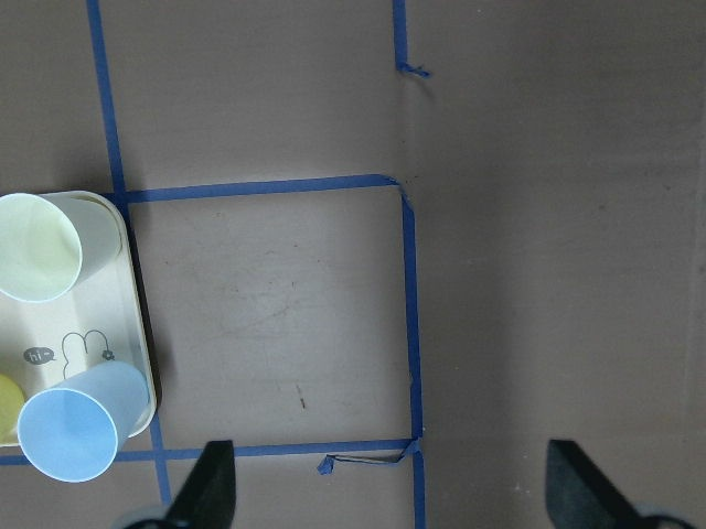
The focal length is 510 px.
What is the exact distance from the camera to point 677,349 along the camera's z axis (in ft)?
1.45

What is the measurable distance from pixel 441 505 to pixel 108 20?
1.659 ft

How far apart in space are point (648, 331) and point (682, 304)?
3.5cm

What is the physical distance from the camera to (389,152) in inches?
16.37

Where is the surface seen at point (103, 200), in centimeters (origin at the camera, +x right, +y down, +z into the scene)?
(-20.8, -5.5, 42.0)

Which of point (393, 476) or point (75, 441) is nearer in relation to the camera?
point (75, 441)

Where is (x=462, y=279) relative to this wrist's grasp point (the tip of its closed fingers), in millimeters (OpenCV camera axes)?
(78, -47, 275)

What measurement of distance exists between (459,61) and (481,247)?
15.0 centimetres

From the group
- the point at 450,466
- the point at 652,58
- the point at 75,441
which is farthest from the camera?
the point at 450,466

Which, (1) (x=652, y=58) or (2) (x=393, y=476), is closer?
(1) (x=652, y=58)

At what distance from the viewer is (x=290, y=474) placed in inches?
18.73

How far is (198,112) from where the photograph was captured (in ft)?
1.36

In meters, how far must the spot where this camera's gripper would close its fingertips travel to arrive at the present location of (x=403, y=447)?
0.33

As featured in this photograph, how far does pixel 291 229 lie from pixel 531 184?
0.658 feet

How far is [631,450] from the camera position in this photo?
46.1 cm

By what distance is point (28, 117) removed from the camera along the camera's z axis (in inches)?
16.52

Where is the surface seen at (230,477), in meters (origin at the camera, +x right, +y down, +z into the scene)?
(-0.035, 0.058, 0.140)

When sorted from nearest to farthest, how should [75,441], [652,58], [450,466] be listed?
[652,58] → [75,441] → [450,466]

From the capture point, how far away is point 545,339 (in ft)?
1.46

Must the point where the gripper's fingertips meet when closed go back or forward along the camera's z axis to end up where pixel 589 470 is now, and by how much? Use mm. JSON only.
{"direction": "back", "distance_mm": 35}

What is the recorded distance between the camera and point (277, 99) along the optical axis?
41.0cm

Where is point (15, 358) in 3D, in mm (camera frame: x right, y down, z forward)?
(-308, 84, 462)

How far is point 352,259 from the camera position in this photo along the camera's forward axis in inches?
17.10

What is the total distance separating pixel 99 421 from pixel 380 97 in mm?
368

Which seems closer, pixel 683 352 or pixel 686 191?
pixel 686 191

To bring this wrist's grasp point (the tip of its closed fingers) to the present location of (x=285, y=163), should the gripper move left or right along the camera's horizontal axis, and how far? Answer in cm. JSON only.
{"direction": "left", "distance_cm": 7.0}

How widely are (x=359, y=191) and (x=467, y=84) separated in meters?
0.12
